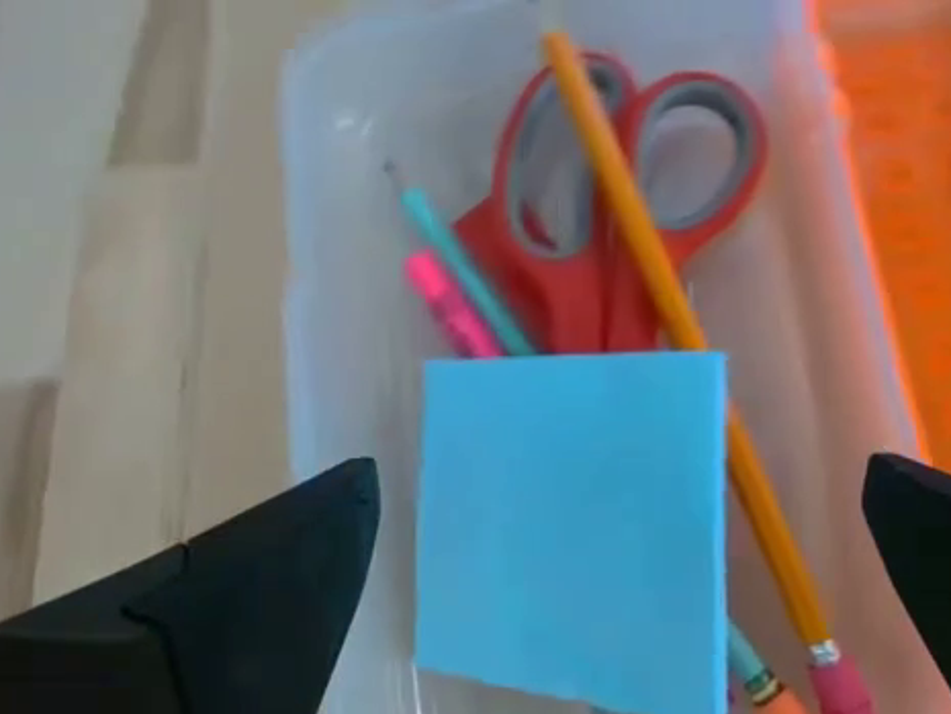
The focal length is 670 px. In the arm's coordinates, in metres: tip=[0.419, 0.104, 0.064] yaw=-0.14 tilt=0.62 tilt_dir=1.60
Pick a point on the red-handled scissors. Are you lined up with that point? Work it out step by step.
Red-handled scissors: at (567, 283)
Where the gripper would land, going straight down: (637, 495)
Gap right in the image ≈ -0.017 m
Gap up in the image ≈ 0.055 m
Image right, in the arm's axes = (cos(yaw), sin(yaw)) = (cos(-0.14), sin(-0.14)) = (0.990, -0.140)
Image up, in the arm's axes = (-sin(yaw), cos(yaw)) = (0.140, 0.990)
Move = gap right * image right + gap up * image up = -0.017 * (0.990, -0.140) + 0.055 * (0.140, 0.990) = (-0.009, 0.057) m
New position = tip + move = (0.419, 0.104) + (-0.009, 0.057) = (0.410, 0.161) m
Length of the move = sqrt((-0.009)^2 + 0.057^2) = 0.058 m
Lined up (within 0.02 m)? 0.058 >= 0.02, so no
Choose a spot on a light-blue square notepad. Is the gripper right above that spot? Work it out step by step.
Light-blue square notepad: at (571, 471)
Where the gripper would land, going straight down: (637, 495)
Gap right in the image ≈ -0.014 m
Gap up in the image ≈ 0.005 m
Image right, in the arm's axes = (cos(yaw), sin(yaw)) = (cos(-0.14), sin(-0.14)) = (0.990, -0.140)
Image up, in the arm's axes = (-sin(yaw), cos(yaw)) = (0.140, 0.990)
Move = gap right * image right + gap up * image up = -0.014 * (0.990, -0.140) + 0.005 * (0.140, 0.990) = (-0.013, 0.007) m
New position = tip + move = (0.419, 0.104) + (-0.013, 0.007) = (0.406, 0.111) m
Length of the move = sqrt((-0.013)^2 + 0.007^2) = 0.015 m
Lined up (within 0.02 m)? 0.015 < 0.02, so yes
